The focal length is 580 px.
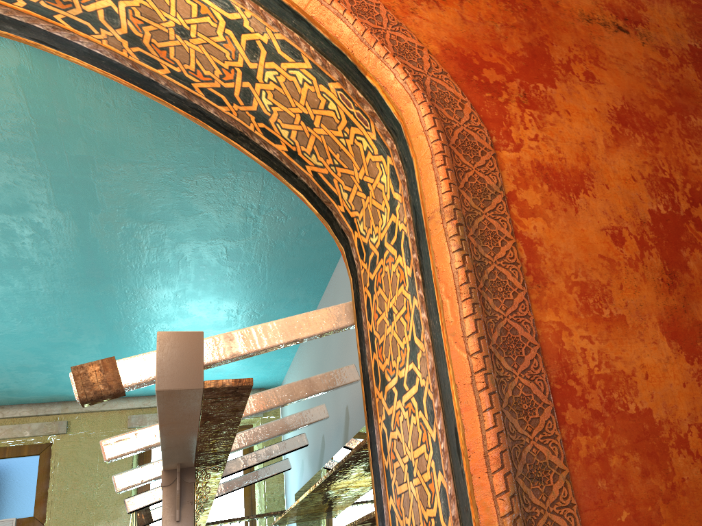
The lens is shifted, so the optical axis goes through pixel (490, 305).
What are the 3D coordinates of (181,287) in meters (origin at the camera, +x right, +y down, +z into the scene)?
(-3.09, -0.17, 5.81)

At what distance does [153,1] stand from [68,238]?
114 inches

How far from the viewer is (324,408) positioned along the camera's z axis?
5401 millimetres

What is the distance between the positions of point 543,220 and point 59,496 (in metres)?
8.26

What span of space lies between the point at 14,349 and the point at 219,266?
277 centimetres

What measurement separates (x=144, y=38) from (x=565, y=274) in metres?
2.40

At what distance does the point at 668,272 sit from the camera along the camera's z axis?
105 inches

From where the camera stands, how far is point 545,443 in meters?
2.00

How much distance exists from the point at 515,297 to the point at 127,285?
490cm

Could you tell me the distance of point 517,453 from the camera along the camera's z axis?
1946 mm

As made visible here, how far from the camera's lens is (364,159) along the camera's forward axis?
275 cm

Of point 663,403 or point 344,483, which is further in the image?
point 344,483

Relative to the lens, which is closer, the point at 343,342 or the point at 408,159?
the point at 408,159

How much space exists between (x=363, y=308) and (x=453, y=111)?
3.61ft

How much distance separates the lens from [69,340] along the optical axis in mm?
6364

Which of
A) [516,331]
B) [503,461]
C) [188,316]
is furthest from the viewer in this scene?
[188,316]

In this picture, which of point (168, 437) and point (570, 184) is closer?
point (570, 184)

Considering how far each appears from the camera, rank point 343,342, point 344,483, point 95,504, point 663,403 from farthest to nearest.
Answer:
point 95,504 > point 343,342 > point 344,483 > point 663,403

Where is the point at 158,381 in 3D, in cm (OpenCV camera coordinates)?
(-134, 31, 236)

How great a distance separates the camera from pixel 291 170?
3214 millimetres

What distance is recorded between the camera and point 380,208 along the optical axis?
108 inches

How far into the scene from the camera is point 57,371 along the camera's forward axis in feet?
23.2

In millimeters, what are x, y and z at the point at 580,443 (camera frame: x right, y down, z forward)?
(325, 496, 2085)
